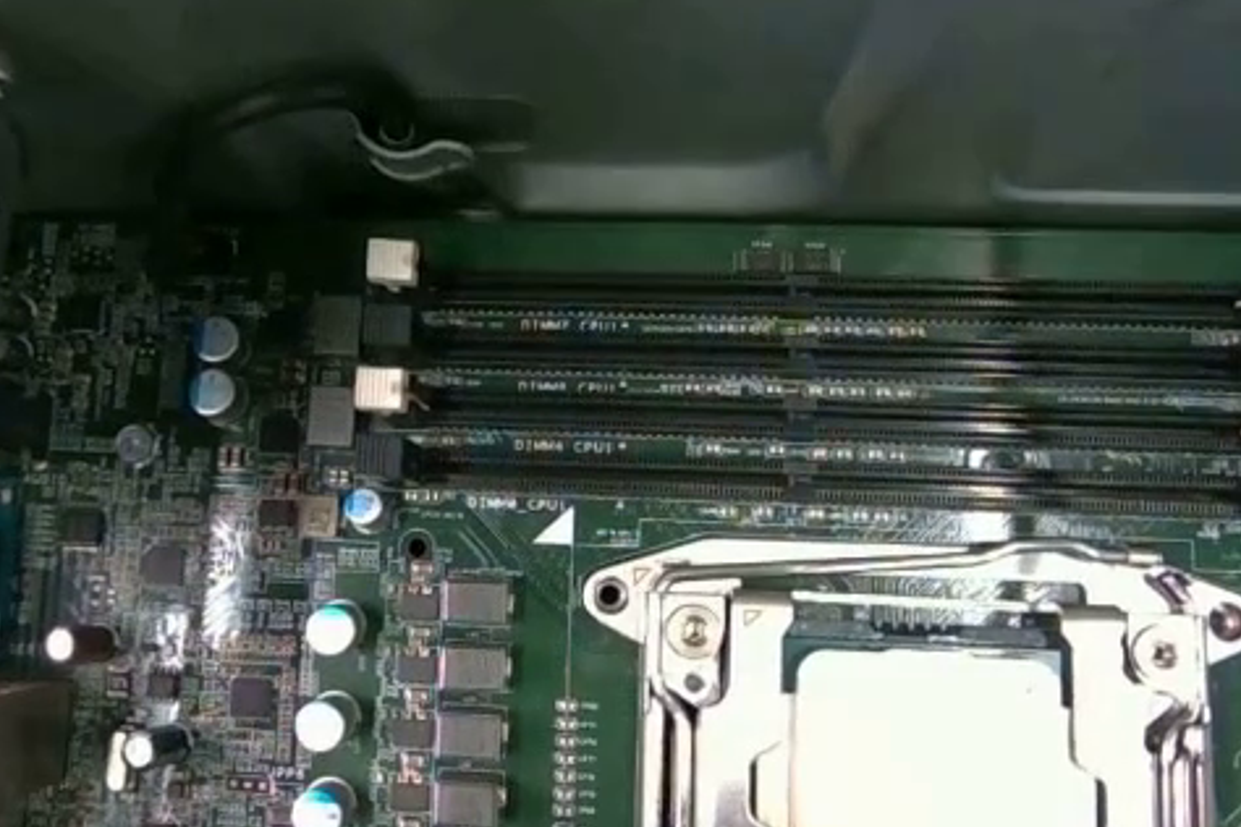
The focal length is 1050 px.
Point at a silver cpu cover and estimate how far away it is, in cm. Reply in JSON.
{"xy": [928, 755], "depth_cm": 15.3}
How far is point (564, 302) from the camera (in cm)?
17.5
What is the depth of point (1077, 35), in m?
0.118
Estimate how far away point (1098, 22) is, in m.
0.116
